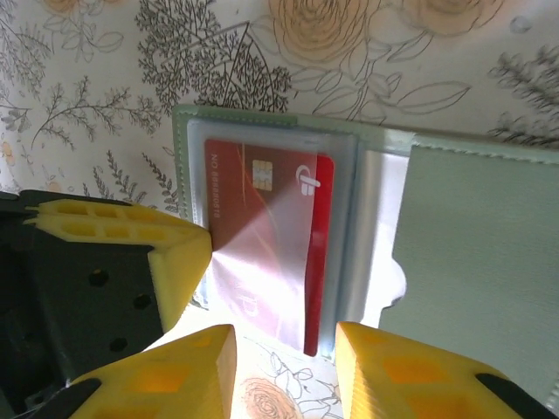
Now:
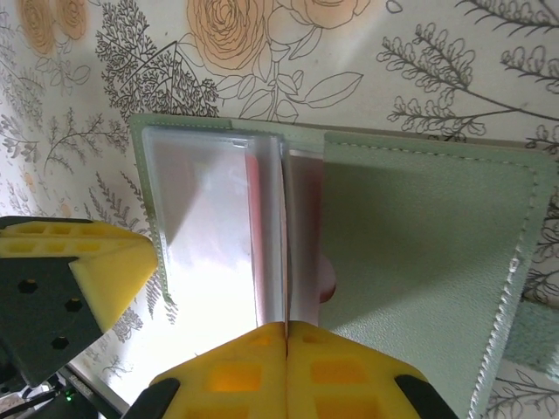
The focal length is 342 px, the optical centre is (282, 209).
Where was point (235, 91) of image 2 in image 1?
[314, 84]
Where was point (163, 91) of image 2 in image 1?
[220, 73]
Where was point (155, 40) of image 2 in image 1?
[220, 17]
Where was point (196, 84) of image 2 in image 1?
[266, 71]
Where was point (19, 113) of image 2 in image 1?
[8, 74]
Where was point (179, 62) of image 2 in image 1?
[247, 45]
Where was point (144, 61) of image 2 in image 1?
[200, 38]
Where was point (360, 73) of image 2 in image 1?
[467, 85]
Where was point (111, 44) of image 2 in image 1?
[159, 13]
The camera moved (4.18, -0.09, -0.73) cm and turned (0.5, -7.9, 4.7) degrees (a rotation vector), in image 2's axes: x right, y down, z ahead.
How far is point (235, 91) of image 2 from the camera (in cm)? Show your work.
In image 1: (314, 84)
Lens distortion: small
Corrected for the turn = (314, 84) rotated by (-0.5, 7.9, -4.7) degrees = (352, 81)
Parallax in x = 352 - 235 = 117 px
Pixels from centre = 352 - 282 = 70 px
Depth = (focal length * move right - pixels from centre * move ahead) / parallax = (342 * 4.18 - 70 * (-0.73)) / 117 = (1429.56 - (-51.1)) / 117 = 1480.66 / 117 = 12.7 cm
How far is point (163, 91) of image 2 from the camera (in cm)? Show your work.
In image 1: (220, 73)
Lens distortion: small
Corrected for the turn = (220, 73) rotated by (-0.5, 7.9, -4.7) degrees = (257, 82)
Parallax in x = 257 - 163 = 94 px
Pixels from centre = 257 - 282 = -25 px
Depth = (focal length * move right - pixels from centre * move ahead) / parallax = (342 * 4.18 - (-25) * (-0.73)) / 94 = (1429.56 - 18.25) / 94 = 1411.31 / 94 = 15.0 cm
